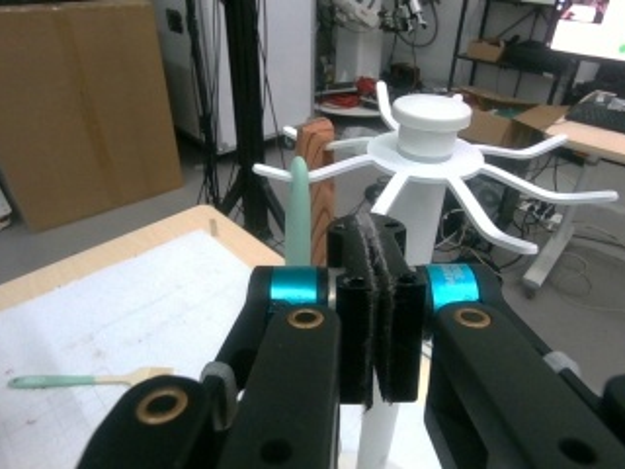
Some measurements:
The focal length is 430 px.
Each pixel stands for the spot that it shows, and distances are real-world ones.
If I drew a straight line from the spot at pixel (106,233) to the spot at pixel (485,67), how long would it be?

2.67 m

How far back from the lens is the spot at pixel (577,419)?

0.05 m

what is distance of the spot at pixel (485,67) to the camera

2.98 m

